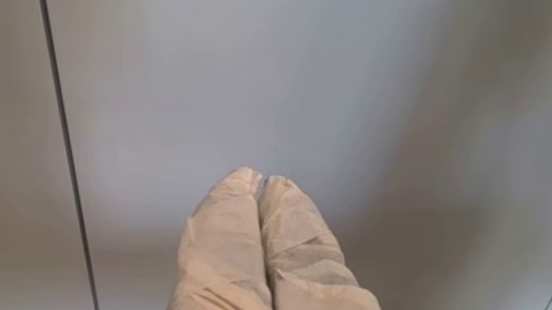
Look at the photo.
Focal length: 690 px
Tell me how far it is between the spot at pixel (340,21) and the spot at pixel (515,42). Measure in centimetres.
About 13.0 cm
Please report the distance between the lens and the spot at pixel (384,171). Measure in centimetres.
About 57.5 cm
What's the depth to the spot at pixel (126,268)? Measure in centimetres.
About 60.4 cm
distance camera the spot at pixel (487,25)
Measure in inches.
About 19.9 in
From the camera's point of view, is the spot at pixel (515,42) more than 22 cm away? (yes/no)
Yes
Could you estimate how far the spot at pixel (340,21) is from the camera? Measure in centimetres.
About 48.4 cm
